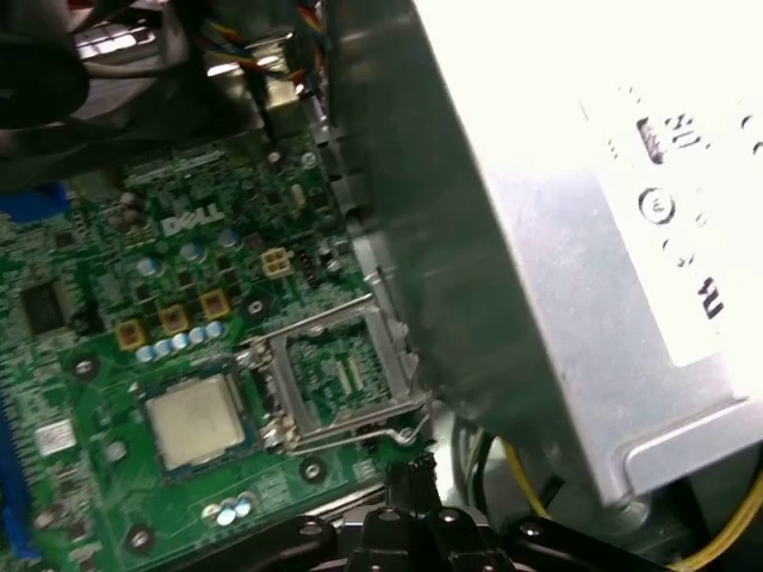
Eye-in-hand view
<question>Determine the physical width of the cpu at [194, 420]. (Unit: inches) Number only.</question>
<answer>1.3</answer>
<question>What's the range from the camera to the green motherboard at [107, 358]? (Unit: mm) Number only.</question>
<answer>200</answer>
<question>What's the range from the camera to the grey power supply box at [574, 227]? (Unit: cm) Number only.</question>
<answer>7.5</answer>
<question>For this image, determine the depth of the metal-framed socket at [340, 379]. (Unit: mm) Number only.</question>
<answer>208</answer>
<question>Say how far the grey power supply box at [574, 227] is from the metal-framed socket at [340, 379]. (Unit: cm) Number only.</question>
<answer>15.0</answer>
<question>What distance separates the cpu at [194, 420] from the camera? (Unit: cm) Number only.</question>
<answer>19.5</answer>
